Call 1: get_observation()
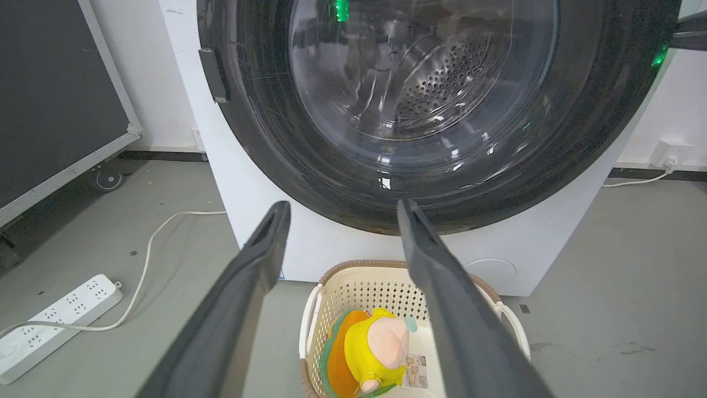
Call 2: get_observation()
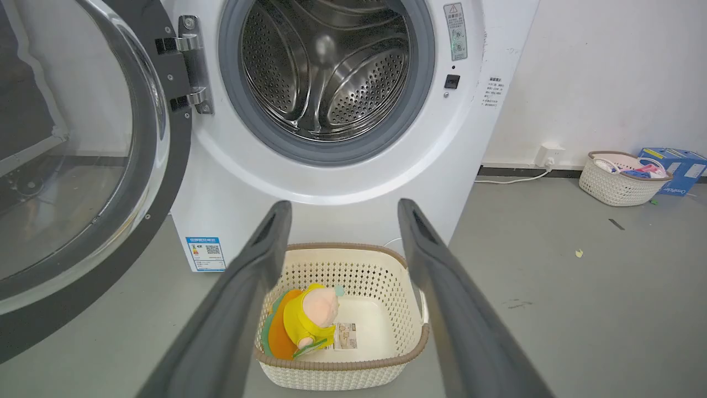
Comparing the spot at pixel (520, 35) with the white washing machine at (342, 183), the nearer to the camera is the spot at pixel (520, 35).
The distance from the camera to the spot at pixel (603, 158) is one hundred nine centimetres.
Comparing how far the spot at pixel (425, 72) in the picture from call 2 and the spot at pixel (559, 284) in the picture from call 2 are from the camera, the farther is the spot at pixel (559, 284) in the picture from call 2.
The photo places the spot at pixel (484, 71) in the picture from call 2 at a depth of forty-two centimetres.
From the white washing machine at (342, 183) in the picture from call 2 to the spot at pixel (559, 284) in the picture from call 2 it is sixty-eight centimetres.
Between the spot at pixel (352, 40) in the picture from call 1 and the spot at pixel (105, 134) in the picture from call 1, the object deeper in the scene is the spot at pixel (105, 134) in the picture from call 1.
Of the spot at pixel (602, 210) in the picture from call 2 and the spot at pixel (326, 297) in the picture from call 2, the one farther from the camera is the spot at pixel (602, 210) in the picture from call 2.
